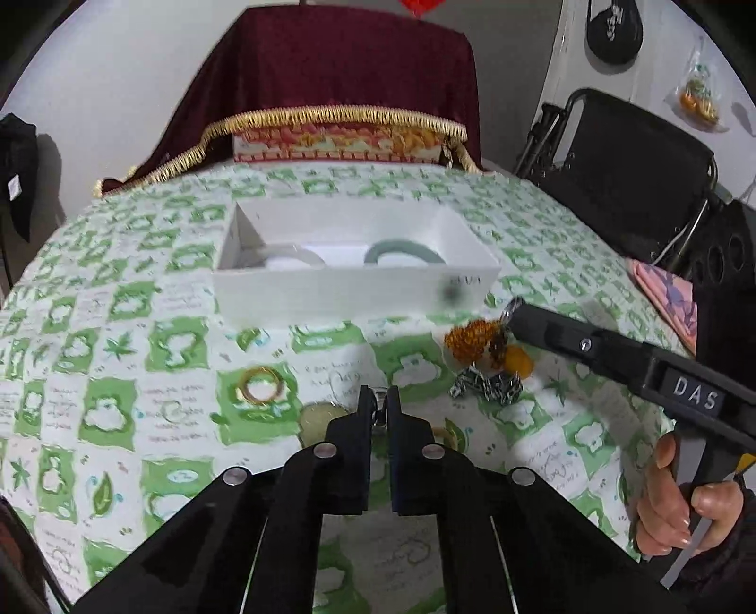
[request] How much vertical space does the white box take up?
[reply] ~0.042 m
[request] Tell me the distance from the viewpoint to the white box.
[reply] ~0.241 m
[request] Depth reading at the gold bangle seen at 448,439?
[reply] ~0.142 m
